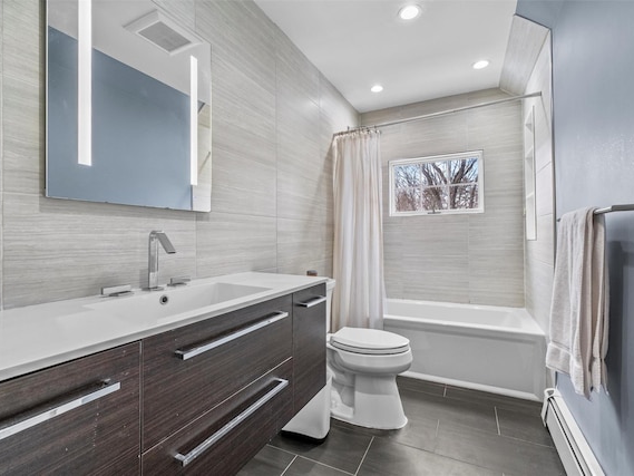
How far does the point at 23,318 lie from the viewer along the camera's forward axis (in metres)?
0.80

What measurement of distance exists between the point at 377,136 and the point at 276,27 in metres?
1.10

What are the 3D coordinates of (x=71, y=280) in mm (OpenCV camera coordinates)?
(-817, 141, 1033)

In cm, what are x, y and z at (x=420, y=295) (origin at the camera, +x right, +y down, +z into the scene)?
(107, 60, 321)

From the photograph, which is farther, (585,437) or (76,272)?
(585,437)

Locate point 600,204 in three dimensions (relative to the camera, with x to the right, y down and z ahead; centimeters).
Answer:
(115, -14, 126)

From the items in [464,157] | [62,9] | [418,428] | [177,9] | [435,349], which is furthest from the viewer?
[464,157]

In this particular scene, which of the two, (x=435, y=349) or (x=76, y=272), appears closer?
(x=76, y=272)

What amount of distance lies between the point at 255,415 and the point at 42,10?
4.84 ft

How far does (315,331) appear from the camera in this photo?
1.45 meters

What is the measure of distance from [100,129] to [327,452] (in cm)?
182

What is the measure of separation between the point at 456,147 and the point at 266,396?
9.58 ft

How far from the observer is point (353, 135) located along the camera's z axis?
269 cm

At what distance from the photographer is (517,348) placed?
2.20 m

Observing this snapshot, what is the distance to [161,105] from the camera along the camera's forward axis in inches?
52.7

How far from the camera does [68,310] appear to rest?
2.93 feet

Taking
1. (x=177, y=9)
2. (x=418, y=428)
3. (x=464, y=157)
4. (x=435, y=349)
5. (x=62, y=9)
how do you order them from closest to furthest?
(x=62, y=9) → (x=177, y=9) → (x=418, y=428) → (x=435, y=349) → (x=464, y=157)

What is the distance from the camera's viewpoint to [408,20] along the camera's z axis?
6.65 feet

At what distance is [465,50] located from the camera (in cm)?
236

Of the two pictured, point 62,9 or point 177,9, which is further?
point 177,9

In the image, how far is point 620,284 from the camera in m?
1.12

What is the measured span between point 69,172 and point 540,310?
2860mm

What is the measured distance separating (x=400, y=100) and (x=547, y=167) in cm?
167
